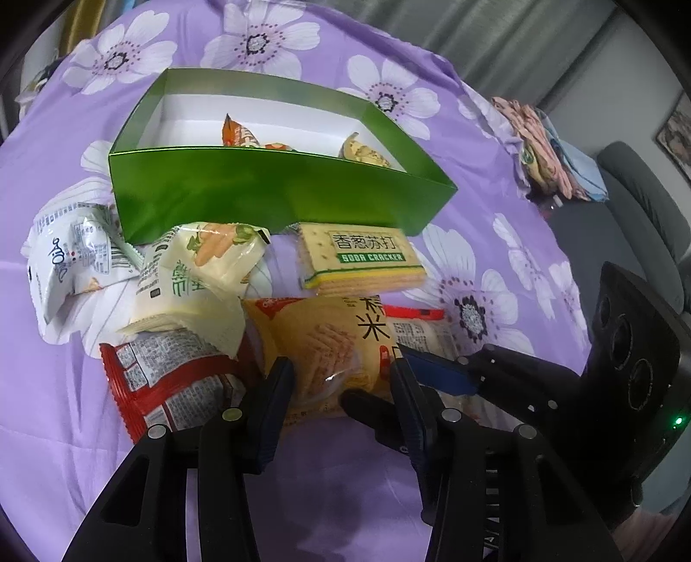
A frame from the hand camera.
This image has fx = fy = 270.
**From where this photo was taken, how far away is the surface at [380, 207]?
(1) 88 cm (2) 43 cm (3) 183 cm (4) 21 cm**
(4)

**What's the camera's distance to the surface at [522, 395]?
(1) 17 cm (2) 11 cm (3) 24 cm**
(2)

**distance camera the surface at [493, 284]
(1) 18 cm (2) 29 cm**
(2)

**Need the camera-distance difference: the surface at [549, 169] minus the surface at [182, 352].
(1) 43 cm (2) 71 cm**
(1)

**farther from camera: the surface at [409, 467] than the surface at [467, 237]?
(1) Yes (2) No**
(2)

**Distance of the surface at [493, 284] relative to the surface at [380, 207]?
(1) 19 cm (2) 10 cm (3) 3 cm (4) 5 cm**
(1)

